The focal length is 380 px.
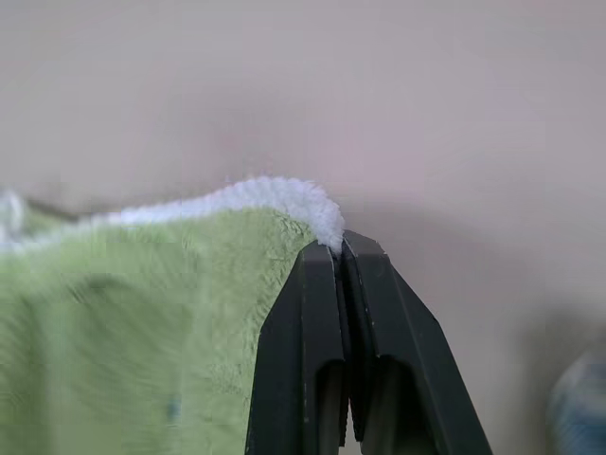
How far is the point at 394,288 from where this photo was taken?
6.9cm

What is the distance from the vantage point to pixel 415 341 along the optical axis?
0.202ft

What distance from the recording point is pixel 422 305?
0.069m

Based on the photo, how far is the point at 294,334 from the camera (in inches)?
2.53

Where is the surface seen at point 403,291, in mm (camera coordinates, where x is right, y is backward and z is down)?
(20, -71, 12)

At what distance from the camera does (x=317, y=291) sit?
0.070m

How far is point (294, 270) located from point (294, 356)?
0.022 m

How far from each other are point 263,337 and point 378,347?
2.0cm

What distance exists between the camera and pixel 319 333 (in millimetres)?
62

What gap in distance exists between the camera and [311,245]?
0.295ft

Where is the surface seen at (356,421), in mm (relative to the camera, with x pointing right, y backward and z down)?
(11, -70, 36)

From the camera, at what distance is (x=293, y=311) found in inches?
2.69

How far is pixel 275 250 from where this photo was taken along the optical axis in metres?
0.102

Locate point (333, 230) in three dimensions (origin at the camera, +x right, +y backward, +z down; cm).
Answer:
(0.9, -9.2, 0.1)

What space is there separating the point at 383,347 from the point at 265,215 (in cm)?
5.8
